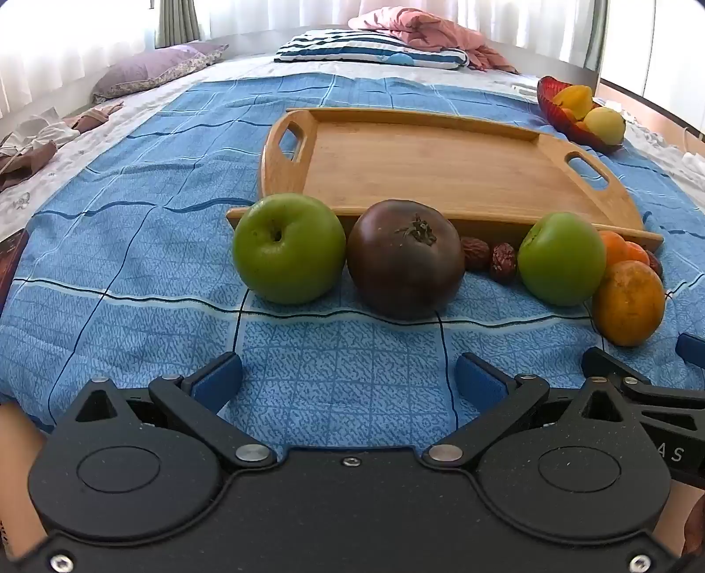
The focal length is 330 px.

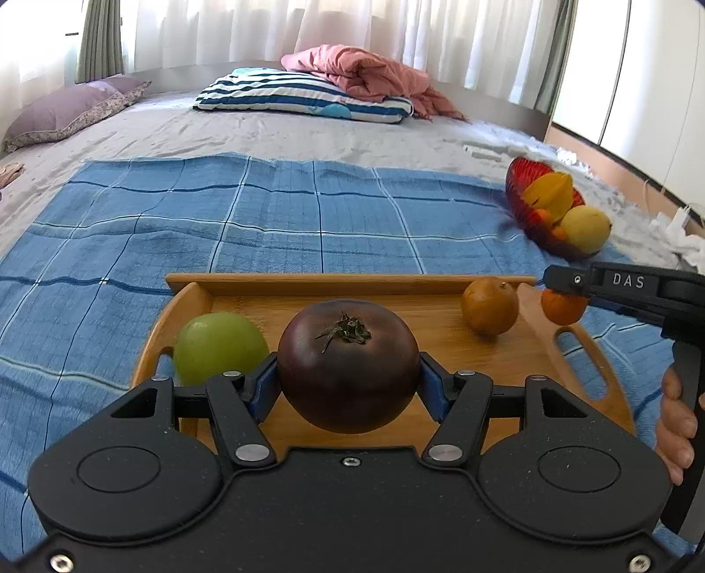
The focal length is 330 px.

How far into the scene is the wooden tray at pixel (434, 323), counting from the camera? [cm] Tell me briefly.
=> 27.8 centimeters or so.
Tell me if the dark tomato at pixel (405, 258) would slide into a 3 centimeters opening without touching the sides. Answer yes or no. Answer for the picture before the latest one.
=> no
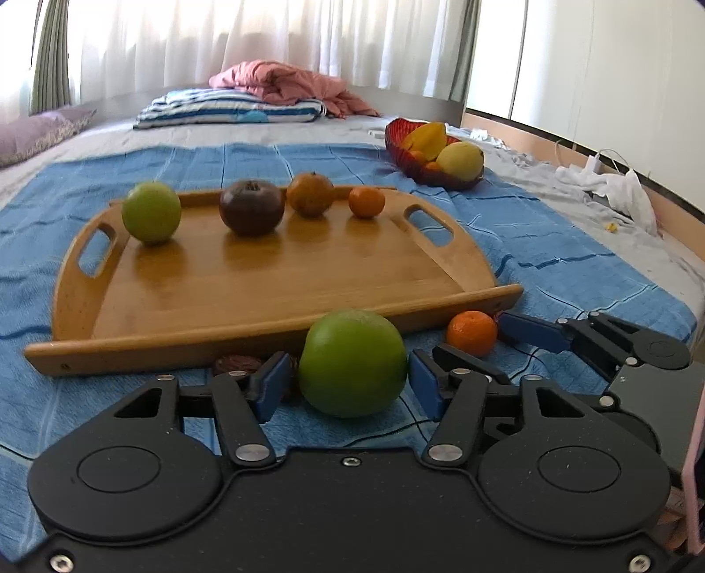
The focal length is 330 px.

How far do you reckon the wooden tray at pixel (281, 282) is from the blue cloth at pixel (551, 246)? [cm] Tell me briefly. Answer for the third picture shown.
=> About 38.0 centimeters, straight-line.
